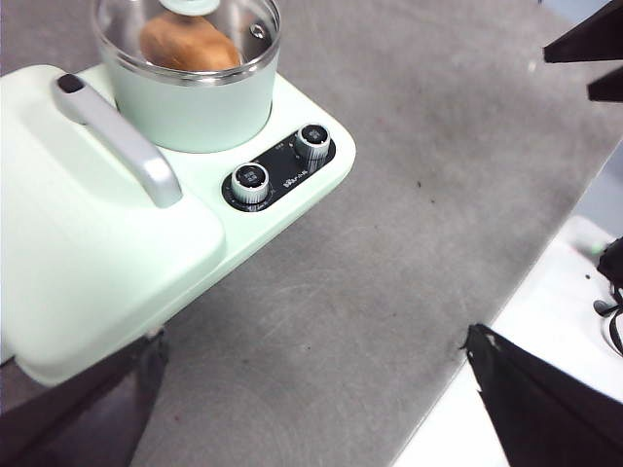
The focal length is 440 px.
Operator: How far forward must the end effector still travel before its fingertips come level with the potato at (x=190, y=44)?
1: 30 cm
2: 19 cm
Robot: 1
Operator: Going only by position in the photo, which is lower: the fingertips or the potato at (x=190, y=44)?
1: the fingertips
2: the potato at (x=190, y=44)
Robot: 1
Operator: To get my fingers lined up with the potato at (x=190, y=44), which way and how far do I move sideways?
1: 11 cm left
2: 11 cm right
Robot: 1
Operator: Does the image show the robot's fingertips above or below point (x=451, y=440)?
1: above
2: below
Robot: 1
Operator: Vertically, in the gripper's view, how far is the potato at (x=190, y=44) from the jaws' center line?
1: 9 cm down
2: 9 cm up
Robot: 2
